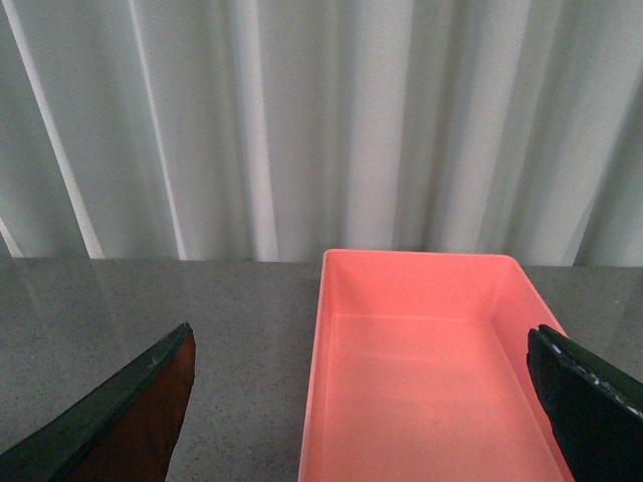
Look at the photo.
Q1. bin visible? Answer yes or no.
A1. yes

